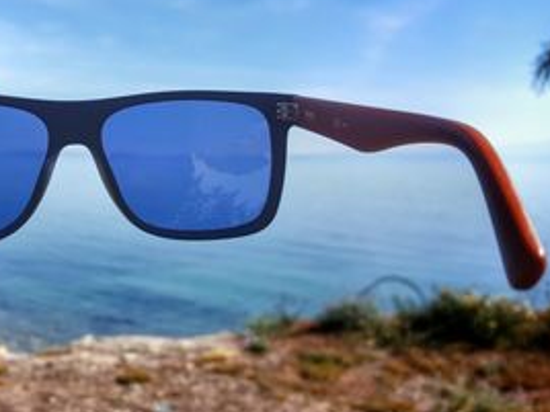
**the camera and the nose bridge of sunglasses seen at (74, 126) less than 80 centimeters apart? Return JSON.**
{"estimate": true}

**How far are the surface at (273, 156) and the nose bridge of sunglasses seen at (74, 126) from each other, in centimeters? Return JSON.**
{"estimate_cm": 6.4}

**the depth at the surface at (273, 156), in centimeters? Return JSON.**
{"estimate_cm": 37.7}

